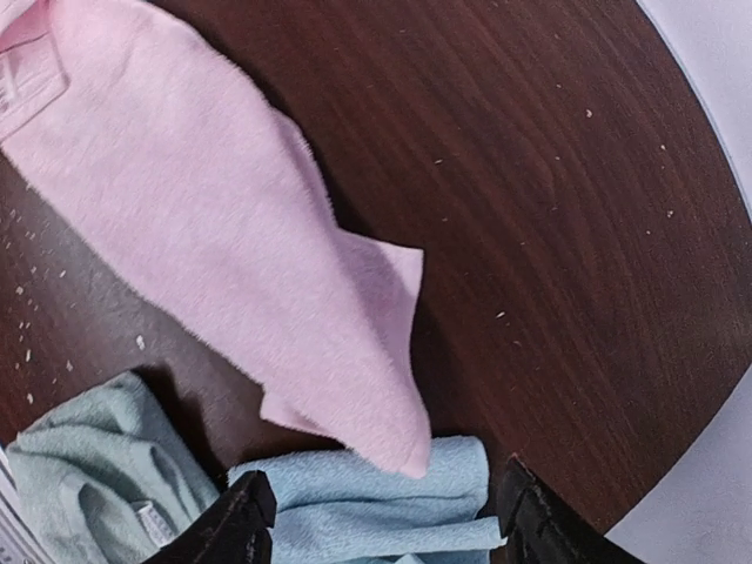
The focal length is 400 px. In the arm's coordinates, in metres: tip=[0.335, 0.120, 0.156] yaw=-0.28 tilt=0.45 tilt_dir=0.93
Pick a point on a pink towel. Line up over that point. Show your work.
Pink towel: at (139, 132)
Where the gripper would land: (354, 397)
Gap right in the image ~ -0.128 m
Gap up in the image ~ 0.148 m
Image right, in the arm's axes = (cos(yaw), sin(yaw)) = (cos(-0.28), sin(-0.28)) = (0.961, -0.276)
Image up, in the arm's axes = (-sin(yaw), cos(yaw)) = (0.276, 0.961)
Move = gap right * image right + gap up * image up = -0.128 * (0.961, -0.276) + 0.148 * (0.276, 0.961) = (-0.082, 0.178) m
Target = tip + move = (0.335, 0.120) + (-0.082, 0.178) = (0.253, 0.298) m
Distance to move = sqrt((-0.082)**2 + 0.178**2) = 0.196 m
Lined up to begin with (within 0.02 m)? 0.196 >= 0.02, so no
